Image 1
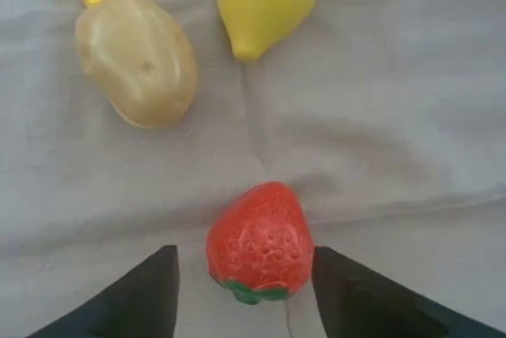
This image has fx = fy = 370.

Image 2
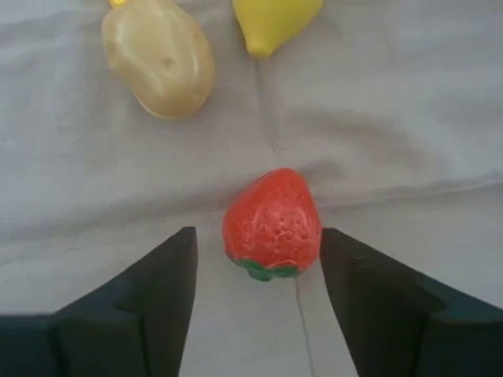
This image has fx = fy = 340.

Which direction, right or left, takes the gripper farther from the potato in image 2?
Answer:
right
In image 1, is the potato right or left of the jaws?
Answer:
left
